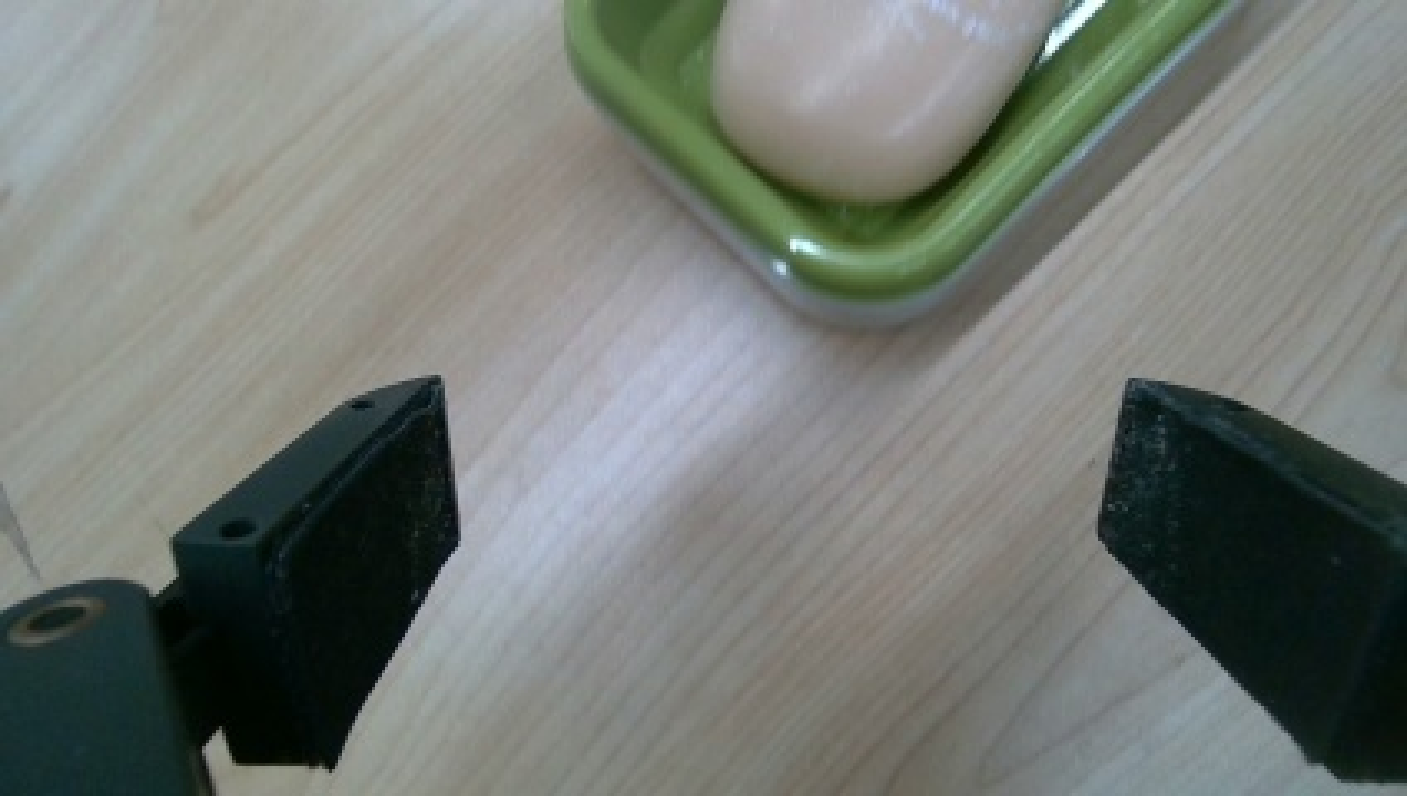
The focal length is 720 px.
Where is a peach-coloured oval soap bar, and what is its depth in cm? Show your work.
Pixel: (861, 84)
Opposite edges: (715, 101), (1003, 101)
Size in the image = 1003 − 715 = 288 px
Real size ≈ 5.1 cm
Distance from the camera = focal length × real size ÷ size in the image = 720 × 5.1 ÷ 288 = 12.7 cm
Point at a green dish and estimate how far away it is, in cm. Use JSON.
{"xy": [877, 253], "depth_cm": 12.0}
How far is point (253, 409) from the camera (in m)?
0.18
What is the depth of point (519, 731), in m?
0.16
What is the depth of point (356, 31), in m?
0.19
